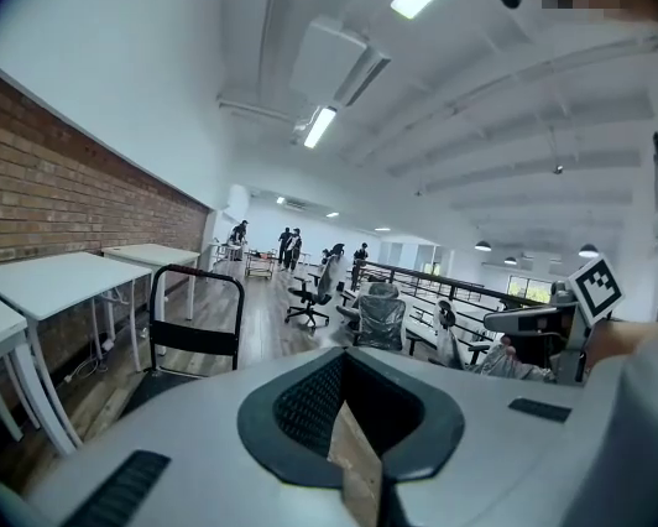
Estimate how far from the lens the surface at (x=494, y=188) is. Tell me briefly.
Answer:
Roughly 3.21 m.
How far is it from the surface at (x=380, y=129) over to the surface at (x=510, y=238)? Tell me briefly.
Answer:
Approximately 5.53 m.
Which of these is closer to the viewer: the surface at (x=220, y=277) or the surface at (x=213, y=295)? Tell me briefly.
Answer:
The surface at (x=220, y=277).
